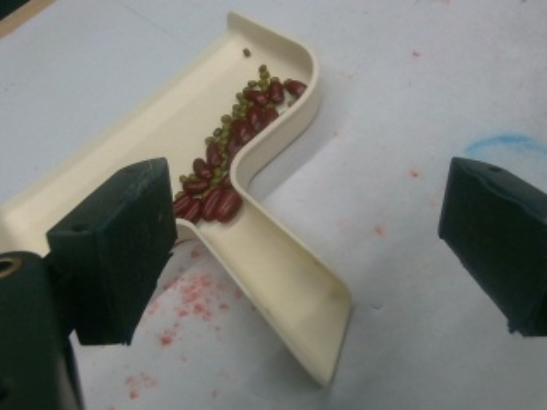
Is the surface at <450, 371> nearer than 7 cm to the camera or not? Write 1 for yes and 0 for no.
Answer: 0
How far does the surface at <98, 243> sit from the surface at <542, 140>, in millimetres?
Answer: 159 mm
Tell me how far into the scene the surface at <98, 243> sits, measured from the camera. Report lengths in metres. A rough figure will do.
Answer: 0.07 m
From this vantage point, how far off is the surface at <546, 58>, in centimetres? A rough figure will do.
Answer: 16 cm
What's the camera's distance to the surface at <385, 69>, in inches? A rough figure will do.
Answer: 7 in
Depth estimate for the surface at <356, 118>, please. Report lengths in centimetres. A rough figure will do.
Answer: 17 cm
